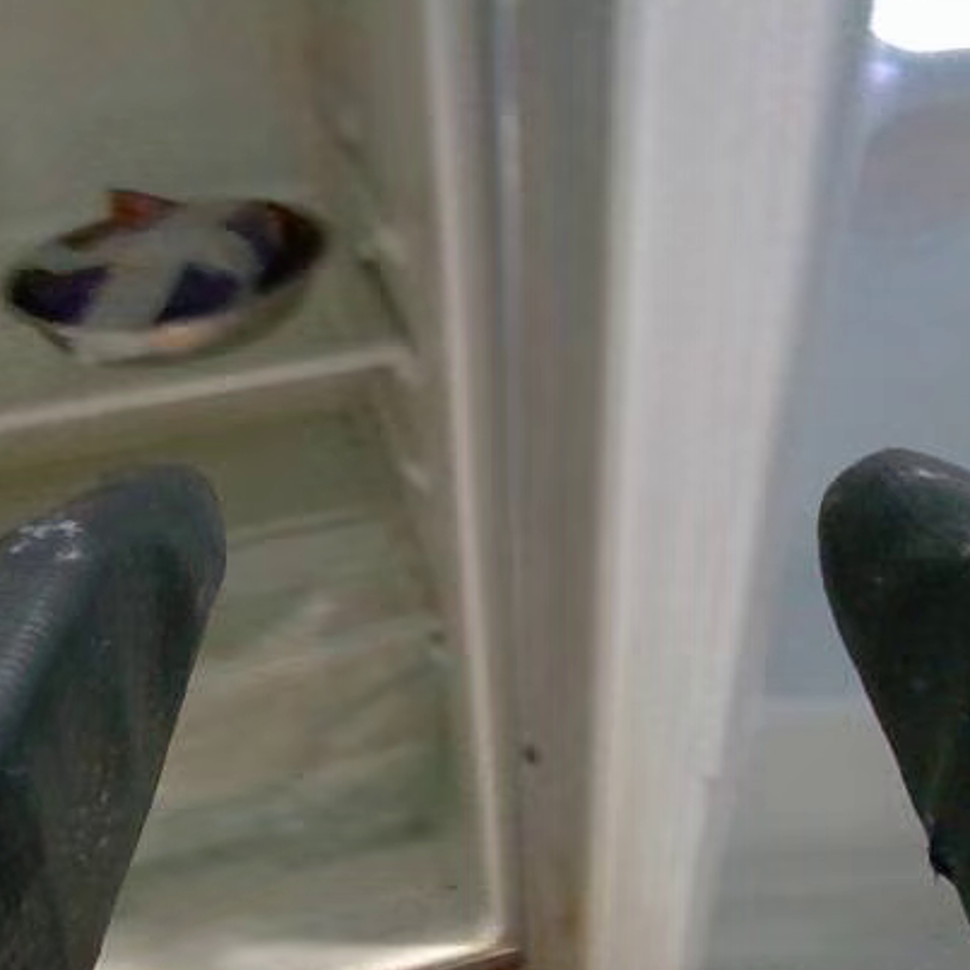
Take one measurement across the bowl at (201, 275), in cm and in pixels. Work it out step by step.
True size ≈ 14.7 cm
Opposite edges: (6, 275), (309, 275)
Apparent size = 309 - 6 = 303 px
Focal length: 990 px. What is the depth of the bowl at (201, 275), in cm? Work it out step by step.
Distance from the camera = focal length * true size / apparent size = 990 * 14.7 / 303 = 48.0 cm
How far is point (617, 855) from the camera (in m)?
0.455
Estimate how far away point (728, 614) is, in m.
0.289
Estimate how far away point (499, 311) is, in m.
0.374
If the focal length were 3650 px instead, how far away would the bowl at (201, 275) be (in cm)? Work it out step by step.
Distance from the camera = focal length * true size / apparent size = 3650 * 14.7 / 303 = 177.1 cm
